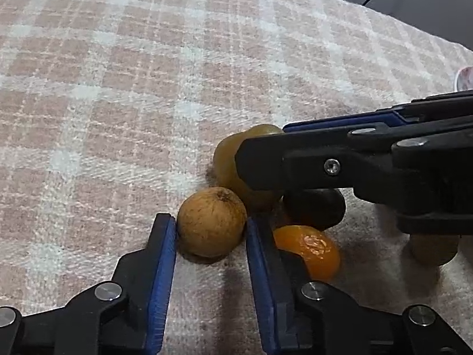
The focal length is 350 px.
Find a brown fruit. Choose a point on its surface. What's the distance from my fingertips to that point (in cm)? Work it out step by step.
Where the fingertips would meet: pixel (211, 225), depth: about 13.1 cm
Brown fruit: pixel (210, 217), depth: about 11.5 cm
Forward = object depth - fingertip depth = 11.5 - 13.1 = -1.6 cm
Right of the fingertips: about 0.0 cm
Down from the fingertips: about -0.7 cm
Straight-line distance = sqrt(forward^2 + right^2 + down^2) = sqrt((-1.6)^2 + 0.0^2 + (-0.7)^2) = 1.7 cm
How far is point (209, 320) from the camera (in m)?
0.109
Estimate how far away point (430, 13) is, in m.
0.465
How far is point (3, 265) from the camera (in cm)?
10.0
